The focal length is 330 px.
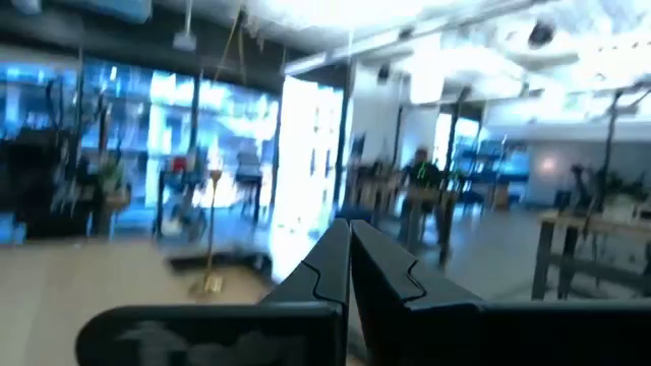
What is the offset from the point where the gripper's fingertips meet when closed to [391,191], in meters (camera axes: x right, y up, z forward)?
(0.873, -0.101, 4.219)

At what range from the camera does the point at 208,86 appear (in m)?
4.149

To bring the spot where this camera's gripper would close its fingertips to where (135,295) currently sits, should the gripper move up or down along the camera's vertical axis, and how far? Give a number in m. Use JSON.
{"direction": "down", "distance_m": 0.083}

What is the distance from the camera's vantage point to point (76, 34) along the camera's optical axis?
3.463 m

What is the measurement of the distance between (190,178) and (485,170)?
160.07 inches

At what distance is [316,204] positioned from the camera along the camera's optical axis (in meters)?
4.736

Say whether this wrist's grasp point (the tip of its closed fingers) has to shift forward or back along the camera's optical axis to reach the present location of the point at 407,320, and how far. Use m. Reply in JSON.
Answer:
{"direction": "back", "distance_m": 0.050}

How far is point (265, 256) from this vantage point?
2.789 ft

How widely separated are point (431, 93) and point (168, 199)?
381.3cm

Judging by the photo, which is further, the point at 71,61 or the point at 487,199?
the point at 487,199

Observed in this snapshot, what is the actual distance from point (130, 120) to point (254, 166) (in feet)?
5.047

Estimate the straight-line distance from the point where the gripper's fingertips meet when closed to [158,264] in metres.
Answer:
0.338

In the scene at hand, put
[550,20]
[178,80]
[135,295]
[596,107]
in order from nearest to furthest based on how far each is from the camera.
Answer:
[135,295] → [550,20] → [178,80] → [596,107]

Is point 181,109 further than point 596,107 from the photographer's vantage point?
No

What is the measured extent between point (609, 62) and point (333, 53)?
328.1cm

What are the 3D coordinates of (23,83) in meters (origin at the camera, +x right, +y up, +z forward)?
(-2.915, 0.959, 3.180)

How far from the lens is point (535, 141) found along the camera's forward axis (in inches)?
182.76

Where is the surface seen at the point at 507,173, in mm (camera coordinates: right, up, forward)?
(2655, 132, 4747)

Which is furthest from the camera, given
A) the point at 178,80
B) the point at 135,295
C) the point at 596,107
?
the point at 596,107

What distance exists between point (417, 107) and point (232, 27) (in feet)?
8.915

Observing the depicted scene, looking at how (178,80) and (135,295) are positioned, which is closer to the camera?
(135,295)

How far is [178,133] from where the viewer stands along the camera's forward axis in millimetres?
4029

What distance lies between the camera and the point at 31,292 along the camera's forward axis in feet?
0.912

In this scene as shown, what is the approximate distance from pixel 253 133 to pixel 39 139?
400.9 cm

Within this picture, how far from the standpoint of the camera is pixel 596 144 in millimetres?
4385

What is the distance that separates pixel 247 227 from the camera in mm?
4249

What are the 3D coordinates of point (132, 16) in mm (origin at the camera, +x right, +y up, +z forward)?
(-2103, 1828, 3602)
